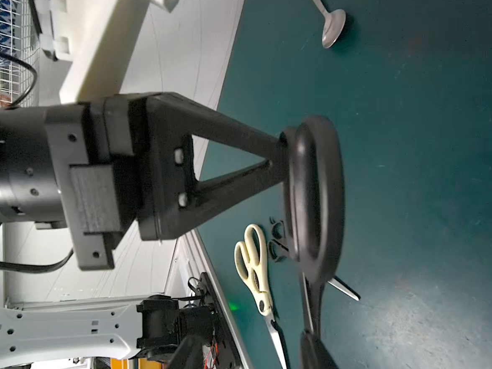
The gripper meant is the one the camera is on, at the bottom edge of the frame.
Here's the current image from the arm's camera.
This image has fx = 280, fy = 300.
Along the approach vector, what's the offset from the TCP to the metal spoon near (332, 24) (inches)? Approx. 12.5 in.
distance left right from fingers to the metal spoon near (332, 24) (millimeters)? 106 mm right.
